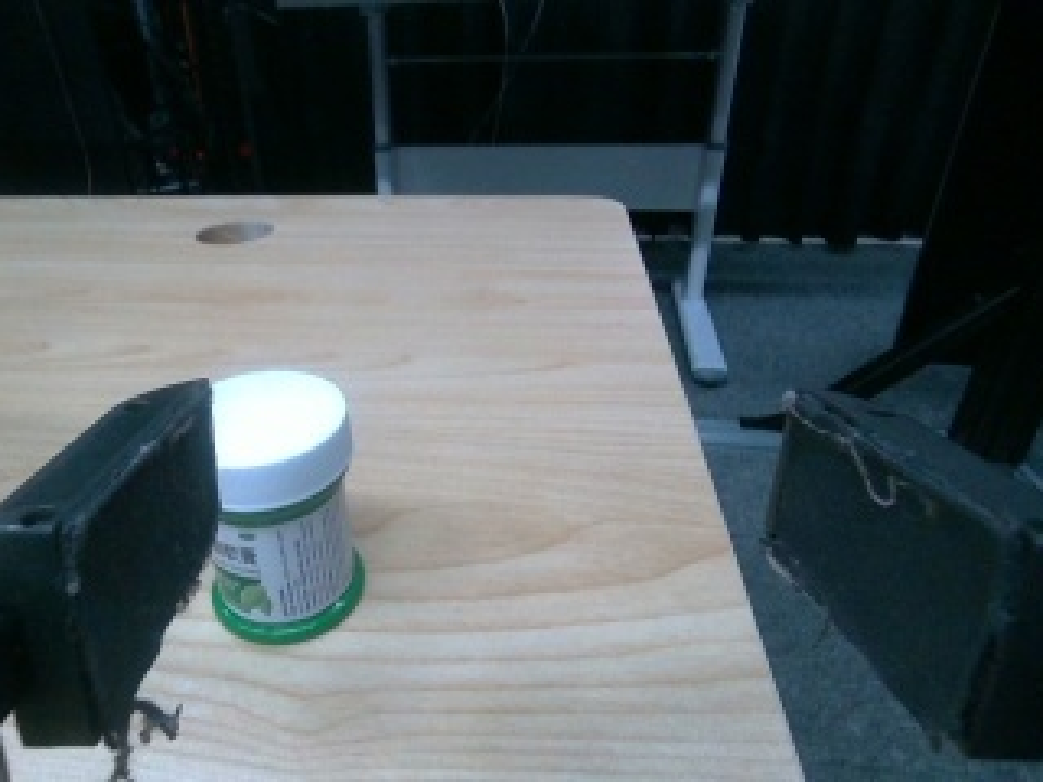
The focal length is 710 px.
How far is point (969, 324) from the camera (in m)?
1.00
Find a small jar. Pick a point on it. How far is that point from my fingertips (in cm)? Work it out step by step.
Where the fingertips would meet: at (478, 431), depth ≈ 11.2 cm
Small jar: at (291, 575), depth ≈ 16.3 cm
Forward = object depth - fingertip depth = 16.3 - 11.2 = 5.1 cm
Right of the fingertips ≈ -3.9 cm
Down from the fingertips ≈ 3.6 cm
Total distance = sqrt(forward^2 + right^2 + down^2) = sqrt(5.1^2 + (-3.9)^2 + 3.6^2) = 7.4 cm
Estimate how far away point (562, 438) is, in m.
0.24
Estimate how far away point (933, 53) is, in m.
1.67
